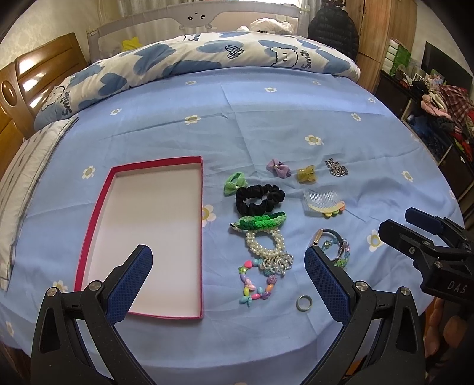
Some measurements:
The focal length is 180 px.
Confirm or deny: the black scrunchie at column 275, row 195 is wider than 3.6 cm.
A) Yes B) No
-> A)
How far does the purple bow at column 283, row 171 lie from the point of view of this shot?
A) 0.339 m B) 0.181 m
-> A)
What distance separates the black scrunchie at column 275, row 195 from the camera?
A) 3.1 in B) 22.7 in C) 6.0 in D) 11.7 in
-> D)
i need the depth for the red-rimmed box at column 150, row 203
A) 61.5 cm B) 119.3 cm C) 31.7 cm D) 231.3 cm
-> C)
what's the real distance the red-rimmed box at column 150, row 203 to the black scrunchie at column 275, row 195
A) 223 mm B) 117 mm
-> A)
